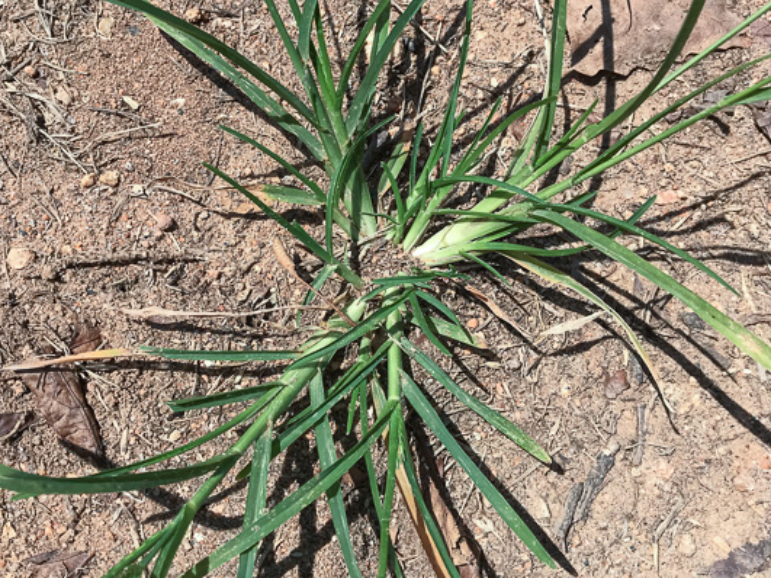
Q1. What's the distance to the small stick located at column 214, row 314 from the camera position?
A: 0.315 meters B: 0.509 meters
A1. A

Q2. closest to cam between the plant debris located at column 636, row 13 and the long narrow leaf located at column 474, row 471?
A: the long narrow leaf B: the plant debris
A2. A

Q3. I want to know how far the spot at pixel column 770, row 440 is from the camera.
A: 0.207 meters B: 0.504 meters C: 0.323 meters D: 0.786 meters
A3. C

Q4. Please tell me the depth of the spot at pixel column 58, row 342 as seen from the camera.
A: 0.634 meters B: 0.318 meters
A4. B

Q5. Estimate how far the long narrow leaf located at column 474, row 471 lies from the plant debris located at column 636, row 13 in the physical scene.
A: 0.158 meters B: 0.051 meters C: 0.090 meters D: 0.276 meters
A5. A

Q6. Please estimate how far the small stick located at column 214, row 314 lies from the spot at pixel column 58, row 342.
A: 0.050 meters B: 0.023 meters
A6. A

